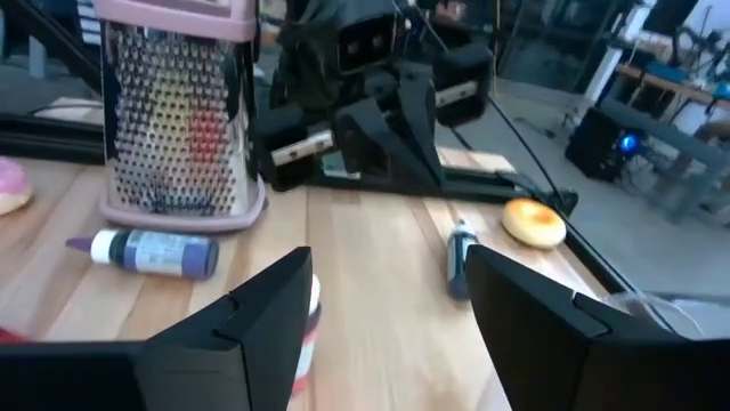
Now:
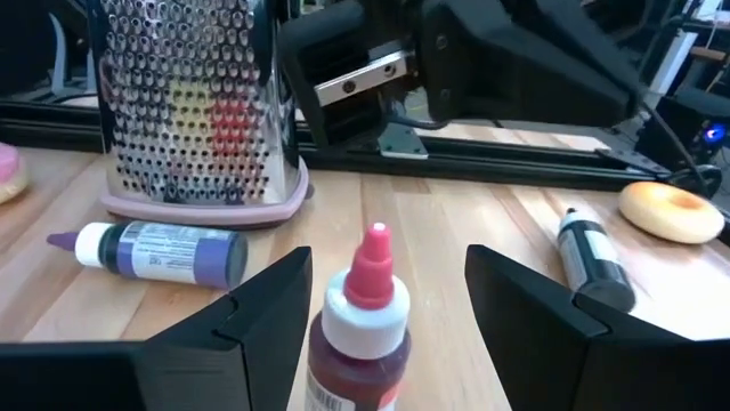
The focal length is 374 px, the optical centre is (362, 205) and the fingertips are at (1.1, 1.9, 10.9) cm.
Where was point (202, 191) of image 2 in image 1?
[183, 205]
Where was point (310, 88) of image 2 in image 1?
[268, 153]
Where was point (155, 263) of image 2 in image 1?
[153, 261]
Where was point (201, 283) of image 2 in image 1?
[185, 275]
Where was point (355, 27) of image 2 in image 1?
[296, 125]
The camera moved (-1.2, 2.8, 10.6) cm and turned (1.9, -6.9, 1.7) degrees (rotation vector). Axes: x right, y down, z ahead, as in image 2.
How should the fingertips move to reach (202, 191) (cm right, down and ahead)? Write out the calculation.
In image 1: (183, 205)
Lens distortion: small
Without the rotation = (183, 205) rotated by (-1.9, 6.9, -1.7) degrees = (236, 222)
Disparity in x = 236 - 202 = 34 px
Pixels from centre = 236 - 362 = -126 px
Depth = (focal length * move right - pixels from centre * move ahead) / disparity = (374 * (-1.2) - (-126) * 10.6) / 34 = (-448.8 - (-1335.6)) / 34 = 886.8 / 34 = 26.1 cm
Right of the camera = (x - centre x) * depth / focal length = (202 - 362) * 26.1 / 374 = -11.2 cm
Down from the camera = (y - centre y) * depth / focal length = (191 - 205) * 26.1 / 374 = -1.0 cm
Offset = (right, down, depth) - fingertips = (-11.2, -1.0, 26.1) - (1.1, 1.9, 10.9) = (-12.3, -2.9, 15.2) cm
Between the fingers? no
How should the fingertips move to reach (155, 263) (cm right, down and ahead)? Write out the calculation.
In image 1: (153, 261)
Lens distortion: small
Without the rotation = (153, 261) rotated by (-1.9, 6.9, -1.7) degrees = (209, 275)
Disparity in x = 209 - 155 = 54 px
Pixels from centre = 209 - 362 = -153 px
Depth = (focal length * move right - pixels from centre * move ahead) / disparity = (374 * (-1.2) - (-153) * 10.6) / 54 = (-448.8 - (-1621.8)) / 54 = 1173 / 54 = 21.7 cm
Right of the camera = (x - centre x) * depth / focal length = (155 - 362) * 21.7 / 374 = -12.0 cm
Down from the camera = (y - centre y) * depth / focal length = (263 - 205) * 21.7 / 374 = 3.4 cm
Offset = (right, down, depth) - fingertips = (-12.0, 3.4, 21.7) - (1.1, 1.9, 10.9) = (-13.1, 1.5, 10.8) cm
Between the fingers? no
